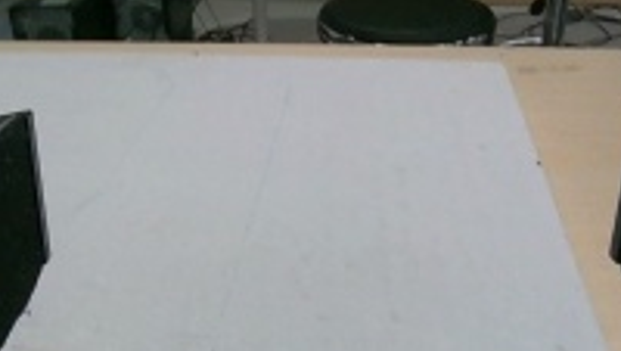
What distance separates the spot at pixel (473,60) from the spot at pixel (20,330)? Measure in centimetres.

30.9 centimetres.

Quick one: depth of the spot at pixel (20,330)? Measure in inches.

8.9 inches.

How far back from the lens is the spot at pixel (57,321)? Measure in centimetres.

22.9 centimetres.

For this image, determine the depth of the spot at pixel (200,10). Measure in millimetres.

2639 millimetres.

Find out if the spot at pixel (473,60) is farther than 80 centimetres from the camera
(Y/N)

N.

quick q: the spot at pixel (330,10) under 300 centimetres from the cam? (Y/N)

Y.

